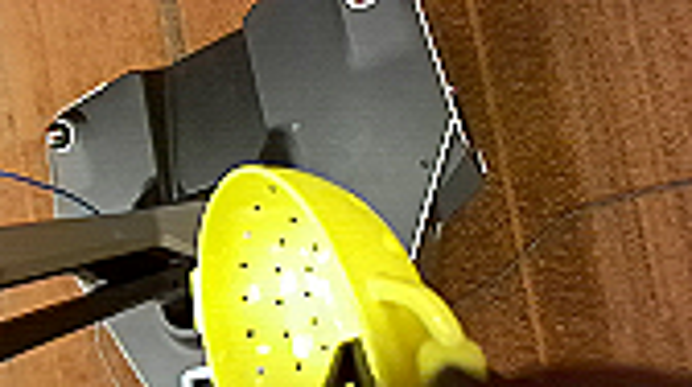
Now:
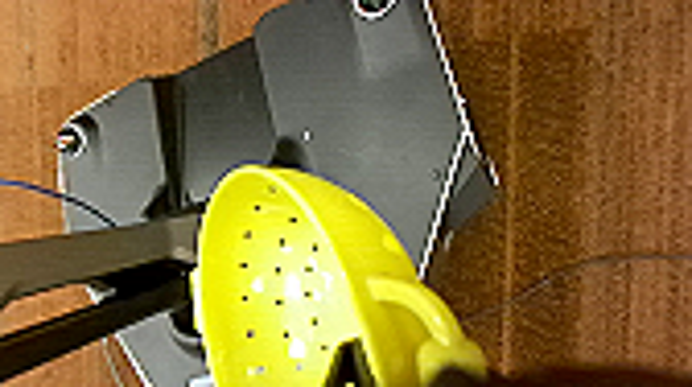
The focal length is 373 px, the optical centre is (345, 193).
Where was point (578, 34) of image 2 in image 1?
out of view
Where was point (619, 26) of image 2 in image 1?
out of view
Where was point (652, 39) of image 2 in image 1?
out of view
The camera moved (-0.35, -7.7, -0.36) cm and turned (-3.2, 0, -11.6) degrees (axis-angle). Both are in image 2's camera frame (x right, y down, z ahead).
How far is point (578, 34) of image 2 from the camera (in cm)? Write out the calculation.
Match in image 1: out of view, so can't triangulate
Depth ≈ 62.7 cm
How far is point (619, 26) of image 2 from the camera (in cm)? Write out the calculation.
Match in image 1: out of view, so can't triangulate
Depth ≈ 61.1 cm
